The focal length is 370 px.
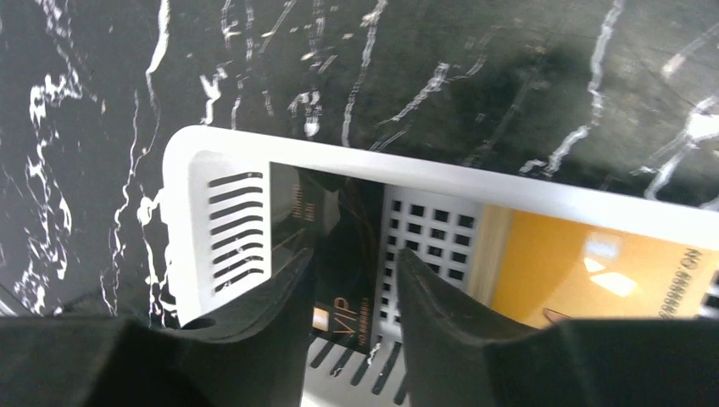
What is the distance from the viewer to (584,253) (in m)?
0.108

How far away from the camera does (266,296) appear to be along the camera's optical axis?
0.306ft

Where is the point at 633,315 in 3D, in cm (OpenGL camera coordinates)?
(8.1, -3.2, -10.7)

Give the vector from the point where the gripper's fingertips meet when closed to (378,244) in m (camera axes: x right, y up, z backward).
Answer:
(0.009, 0.004, -0.001)

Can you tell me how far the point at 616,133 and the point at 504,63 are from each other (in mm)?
41

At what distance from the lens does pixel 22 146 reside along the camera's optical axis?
25.8 centimetres

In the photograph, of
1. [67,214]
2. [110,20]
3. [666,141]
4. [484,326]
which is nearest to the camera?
[484,326]

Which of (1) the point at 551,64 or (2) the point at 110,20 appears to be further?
(2) the point at 110,20

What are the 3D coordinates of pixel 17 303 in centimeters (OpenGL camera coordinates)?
(-31.8, -8.9, -33.7)

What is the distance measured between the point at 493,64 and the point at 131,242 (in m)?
0.234

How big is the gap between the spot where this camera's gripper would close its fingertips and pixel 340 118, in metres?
0.056

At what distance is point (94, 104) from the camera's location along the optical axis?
0.699 ft

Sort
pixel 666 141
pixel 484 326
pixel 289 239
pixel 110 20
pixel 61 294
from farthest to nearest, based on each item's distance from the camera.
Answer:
pixel 61 294
pixel 110 20
pixel 289 239
pixel 666 141
pixel 484 326

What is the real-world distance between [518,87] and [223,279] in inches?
5.73

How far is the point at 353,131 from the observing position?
0.492ft

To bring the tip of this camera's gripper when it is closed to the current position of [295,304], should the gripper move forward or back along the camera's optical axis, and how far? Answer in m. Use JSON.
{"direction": "back", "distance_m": 0.051}

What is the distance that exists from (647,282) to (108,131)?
26.4cm

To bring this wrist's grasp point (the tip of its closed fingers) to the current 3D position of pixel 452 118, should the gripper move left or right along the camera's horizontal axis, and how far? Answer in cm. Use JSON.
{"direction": "right", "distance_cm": 3.5}

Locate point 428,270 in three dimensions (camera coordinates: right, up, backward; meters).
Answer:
(0.022, -0.020, -0.116)

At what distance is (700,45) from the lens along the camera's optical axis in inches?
3.95

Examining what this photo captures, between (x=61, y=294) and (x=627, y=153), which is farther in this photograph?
(x=61, y=294)

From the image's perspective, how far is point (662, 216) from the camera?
0.299ft

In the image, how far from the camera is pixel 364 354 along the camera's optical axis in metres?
0.171

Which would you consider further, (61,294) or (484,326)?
(61,294)

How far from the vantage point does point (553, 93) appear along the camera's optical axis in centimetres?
11.8

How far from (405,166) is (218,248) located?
9.9 centimetres

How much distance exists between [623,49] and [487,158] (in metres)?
0.050
